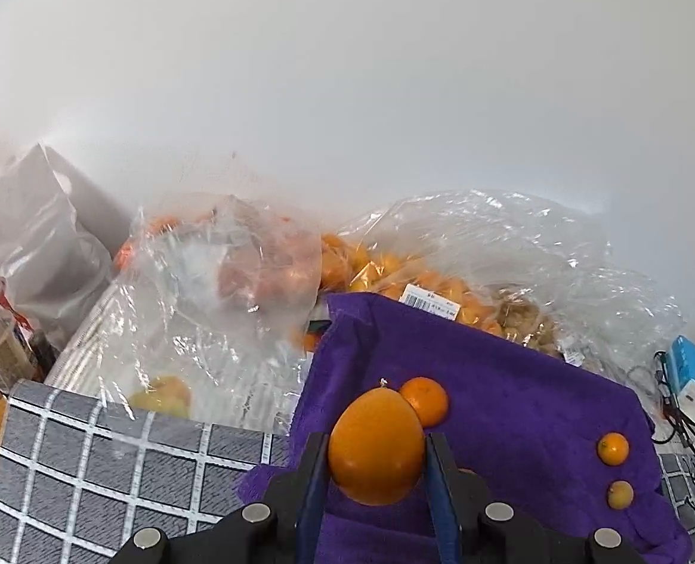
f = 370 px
- From this vantage point, how far off is the surface at <468, 308>?
[1] 36 centimetres
[2] 17 centimetres
[3] 75 centimetres
- [1] 36 centimetres
- From this vantage point, how far off is the surface at <592, 220>?
[1] 39 centimetres
[2] 72 centimetres
- [1] 39 centimetres
- From this vantage point, how far off is the surface at <158, 267>?
[1] 14 centimetres
[2] 7 centimetres
[3] 3 centimetres
[4] 27 centimetres
- [4] 27 centimetres
- From this vantage point, how far off is the surface at <199, 378>?
[1] 103 centimetres
[2] 25 centimetres
[3] 51 centimetres
- [2] 25 centimetres
- From this vantage point, how far off is the surface at <568, 485>?
[1] 24 centimetres
[2] 42 centimetres
- [1] 24 centimetres
